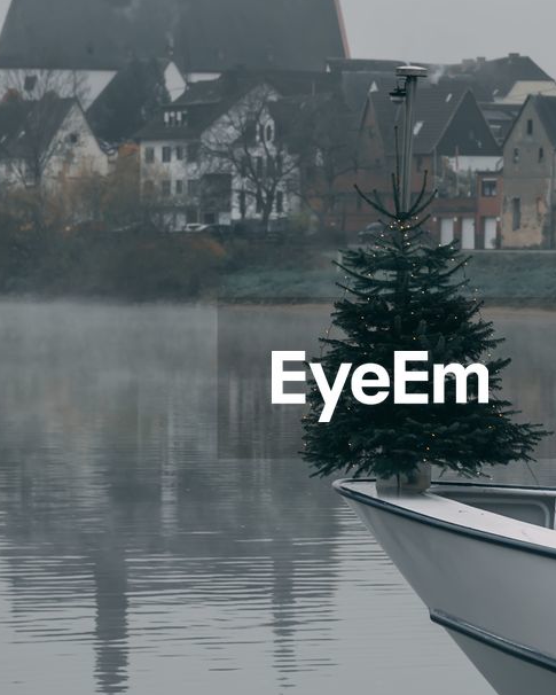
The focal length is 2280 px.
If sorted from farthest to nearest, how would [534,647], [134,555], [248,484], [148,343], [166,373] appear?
[148,343] → [166,373] → [248,484] → [134,555] → [534,647]

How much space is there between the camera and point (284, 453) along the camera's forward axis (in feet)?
110

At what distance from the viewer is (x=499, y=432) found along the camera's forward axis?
10831 millimetres

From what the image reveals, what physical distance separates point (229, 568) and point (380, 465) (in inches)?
394

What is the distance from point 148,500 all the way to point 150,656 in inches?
420

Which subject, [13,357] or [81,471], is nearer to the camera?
[81,471]

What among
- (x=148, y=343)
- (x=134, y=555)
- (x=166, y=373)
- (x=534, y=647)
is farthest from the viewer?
(x=148, y=343)

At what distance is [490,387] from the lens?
11.0m

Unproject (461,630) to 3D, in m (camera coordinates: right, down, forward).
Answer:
(0.86, 1.33, 10.74)

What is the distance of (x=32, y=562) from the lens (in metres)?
21.1

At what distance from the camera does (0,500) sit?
26643mm

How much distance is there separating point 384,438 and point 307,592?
849 cm

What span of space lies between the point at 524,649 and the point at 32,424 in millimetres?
28548

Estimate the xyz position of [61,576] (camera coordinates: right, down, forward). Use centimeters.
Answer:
(-191, 202, 2022)

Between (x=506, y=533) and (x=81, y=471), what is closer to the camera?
(x=506, y=533)

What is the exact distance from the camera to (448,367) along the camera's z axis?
10770 millimetres

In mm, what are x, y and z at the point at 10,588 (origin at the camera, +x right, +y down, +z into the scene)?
(-2257, 2042, 19442)

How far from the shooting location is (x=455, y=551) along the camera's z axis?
10.6 meters

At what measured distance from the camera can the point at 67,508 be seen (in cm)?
2579

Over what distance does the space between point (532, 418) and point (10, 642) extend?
75.6ft

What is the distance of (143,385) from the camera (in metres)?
48.2

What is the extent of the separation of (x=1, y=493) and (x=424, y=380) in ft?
56.5

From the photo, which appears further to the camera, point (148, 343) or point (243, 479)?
point (148, 343)
